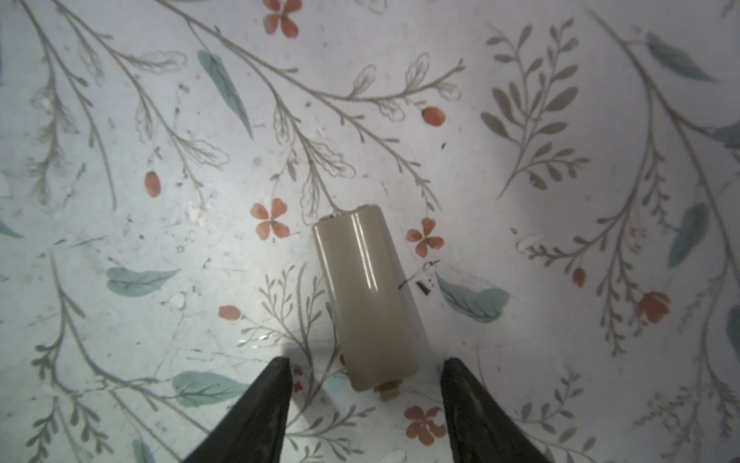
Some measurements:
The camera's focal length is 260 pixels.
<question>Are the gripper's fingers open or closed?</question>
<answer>Open</answer>
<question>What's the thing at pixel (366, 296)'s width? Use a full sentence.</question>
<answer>The true width of the thing at pixel (366, 296) is 2.5 cm.</answer>
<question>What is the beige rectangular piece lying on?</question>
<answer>A floral-patterned surface</answer>
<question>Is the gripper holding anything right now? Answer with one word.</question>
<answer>No</answer>
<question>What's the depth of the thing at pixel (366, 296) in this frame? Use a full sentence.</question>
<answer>Looking through the camera, the thing at pixel (366, 296) is about 8.8 cm away.</answer>
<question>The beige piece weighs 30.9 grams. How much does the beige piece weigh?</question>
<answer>The beige piece weighs 30.9 grams.</answer>
